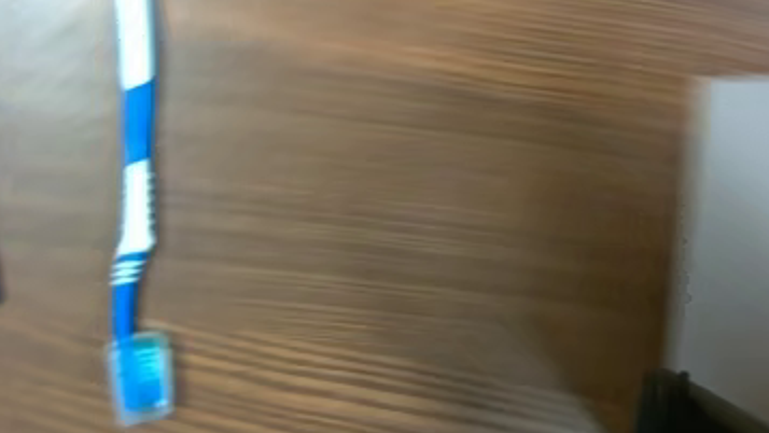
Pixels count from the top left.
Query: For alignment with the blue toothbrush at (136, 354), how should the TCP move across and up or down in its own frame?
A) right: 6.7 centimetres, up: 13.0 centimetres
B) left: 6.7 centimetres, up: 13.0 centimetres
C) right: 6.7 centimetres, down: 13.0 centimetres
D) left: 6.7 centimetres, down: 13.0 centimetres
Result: D) left: 6.7 centimetres, down: 13.0 centimetres
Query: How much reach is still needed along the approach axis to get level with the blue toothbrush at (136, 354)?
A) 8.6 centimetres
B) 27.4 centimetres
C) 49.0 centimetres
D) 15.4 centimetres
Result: D) 15.4 centimetres
